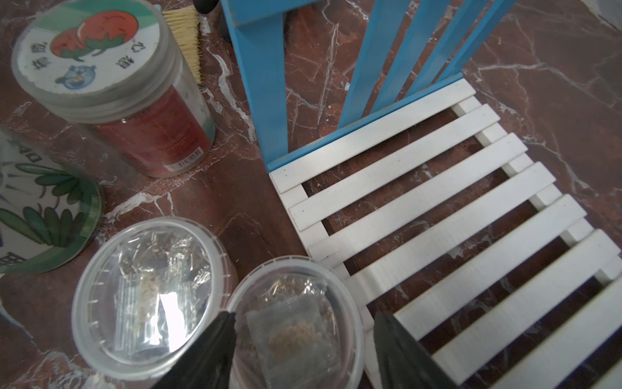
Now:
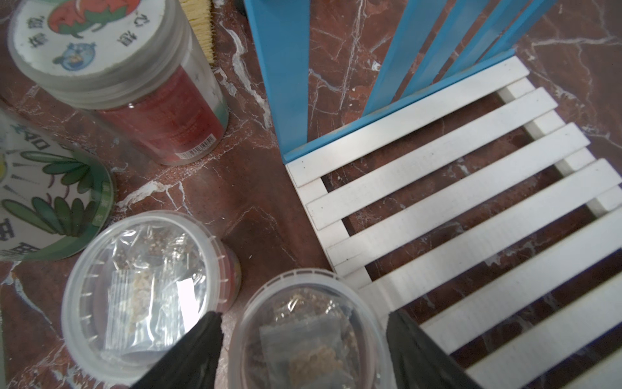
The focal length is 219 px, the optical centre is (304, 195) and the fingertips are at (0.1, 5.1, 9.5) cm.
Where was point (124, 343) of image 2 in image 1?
[134, 343]
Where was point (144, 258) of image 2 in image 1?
[148, 263]
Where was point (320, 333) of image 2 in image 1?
[300, 310]
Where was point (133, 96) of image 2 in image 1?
[129, 111]
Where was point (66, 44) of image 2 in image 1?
[68, 67]
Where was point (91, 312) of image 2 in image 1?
[97, 317]
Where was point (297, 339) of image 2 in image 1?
[280, 319]
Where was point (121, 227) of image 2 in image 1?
[126, 234]
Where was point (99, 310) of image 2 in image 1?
[106, 315]
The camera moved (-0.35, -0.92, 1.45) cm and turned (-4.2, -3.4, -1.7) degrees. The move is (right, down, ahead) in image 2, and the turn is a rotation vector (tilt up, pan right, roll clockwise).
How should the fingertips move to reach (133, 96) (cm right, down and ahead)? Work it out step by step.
Match in image 1: (129, 111)
Lens distortion: small
With the camera's turn undone = (129, 111) rotated by (4.2, 3.4, 1.7) degrees = (147, 91)
Shift in x = 147 − 133 = 14 px
Pixels from centre = 147 − 304 = -157 px
Depth = (focal length × move right − pixels from centre × move ahead) / shift = (219 × (-0.35) − (-157) × 1.45) / 14 = (-76.65 − (-227.65)) / 14 = 151 / 14 = 10.8 cm
Right of the camera ≈ -8.4 cm
Down from the camera ≈ -4.6 cm
From the fingertips = (right, down, depth) − fingertips = (-8.4, -4.6, 10.8) − (0.1, 5.1, 9.5) = (-8.5, -9.7, 1.3) cm
Between the fingers? no
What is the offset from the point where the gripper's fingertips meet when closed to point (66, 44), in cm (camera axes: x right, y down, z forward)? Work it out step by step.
Match in image 1: (68, 67)
Lens distortion: small
With the camera's turn undone = (68, 67) rotated by (4.2, 3.4, 1.7) degrees = (88, 46)
Shift in x = 88 − 66 = 22 px
Pixels from centre = 88 − 304 = -216 px
Depth = (focal length × move right − pixels from centre × move ahead) / shift = (219 × (-0.35) − (-216) × 1.45) / 22 = (-76.65 − (-313.2)) / 22 = 236.55 / 22 = 10.8 cm
Right of the camera ≈ -11.7 cm
Down from the camera ≈ -7.0 cm
From the fingertips = (right, down, depth) − fingertips = (-11.7, -7.0, 10.8) − (0.1, 5.1, 9.5) = (-11.8, -12.1, 1.3) cm
Between the fingers? no
